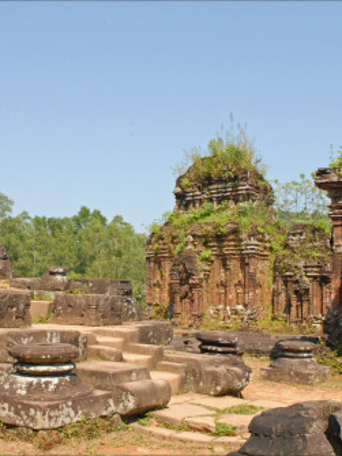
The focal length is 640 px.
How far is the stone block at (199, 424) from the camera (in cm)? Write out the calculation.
Endpoints: (184, 422), (215, 424)
Physical size: about 32.3 cm
Size in pixels = sqrt((215 - 184)^2 + (424 - 422)^2) = 31 px
Distance from the camera = focal length * physical size / size in pixels = 640 * 32.3 / 31 = 666.8 cm
